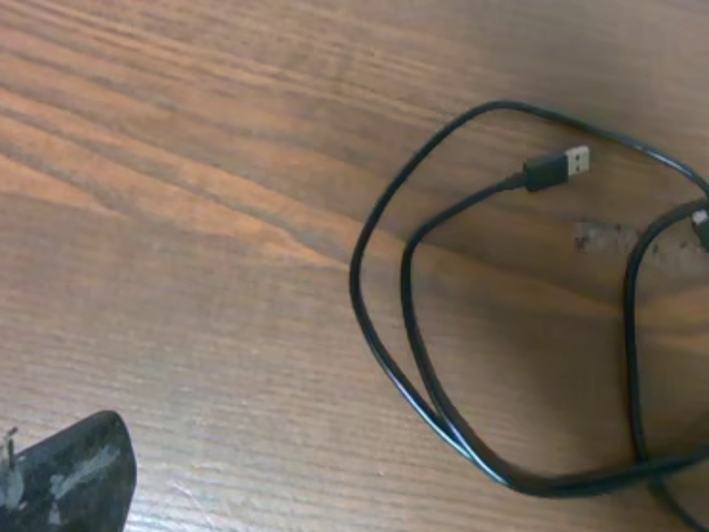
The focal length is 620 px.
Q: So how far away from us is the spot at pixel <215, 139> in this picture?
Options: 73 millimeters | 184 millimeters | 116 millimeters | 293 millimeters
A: 293 millimeters
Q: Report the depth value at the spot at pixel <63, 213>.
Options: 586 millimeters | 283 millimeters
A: 283 millimeters
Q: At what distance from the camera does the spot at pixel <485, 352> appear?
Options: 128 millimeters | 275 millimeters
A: 275 millimeters
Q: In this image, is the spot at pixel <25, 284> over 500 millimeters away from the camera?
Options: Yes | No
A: No
